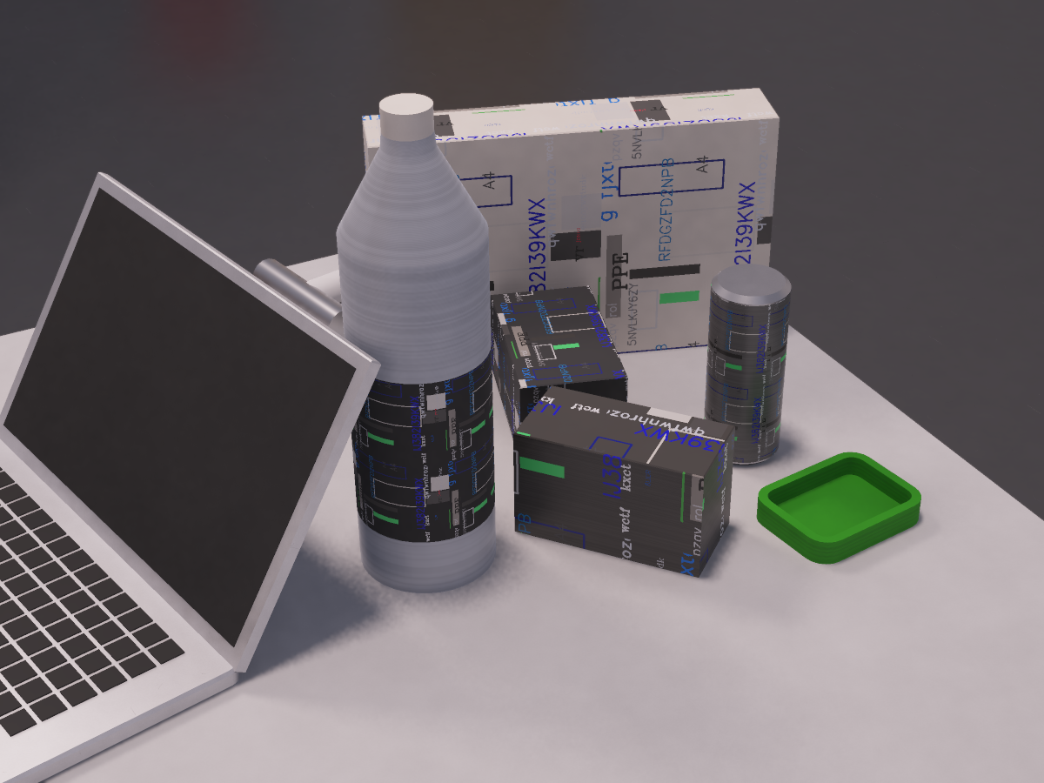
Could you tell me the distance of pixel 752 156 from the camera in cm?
128.3

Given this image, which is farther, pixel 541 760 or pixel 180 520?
pixel 180 520

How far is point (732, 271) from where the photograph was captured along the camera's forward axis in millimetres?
1186

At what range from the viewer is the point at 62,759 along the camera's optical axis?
3.215 feet

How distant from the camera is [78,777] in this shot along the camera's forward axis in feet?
3.221

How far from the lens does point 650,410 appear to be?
1146mm

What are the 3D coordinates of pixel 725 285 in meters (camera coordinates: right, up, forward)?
(0.134, 0.070, 1.170)

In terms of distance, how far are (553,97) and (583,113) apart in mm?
2279

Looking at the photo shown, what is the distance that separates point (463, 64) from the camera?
367.3 cm

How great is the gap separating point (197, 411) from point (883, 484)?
0.455m

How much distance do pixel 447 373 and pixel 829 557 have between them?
284 millimetres

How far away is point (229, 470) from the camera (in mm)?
1071

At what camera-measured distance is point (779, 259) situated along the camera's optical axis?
9.641ft

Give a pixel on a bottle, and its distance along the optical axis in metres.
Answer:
(424,359), 1.023 metres

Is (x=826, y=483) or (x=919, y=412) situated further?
(x=919, y=412)

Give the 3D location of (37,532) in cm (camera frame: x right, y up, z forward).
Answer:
(-31.4, -9.2, 115.1)

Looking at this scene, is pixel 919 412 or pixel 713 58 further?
pixel 713 58

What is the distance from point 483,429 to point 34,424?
0.343 m
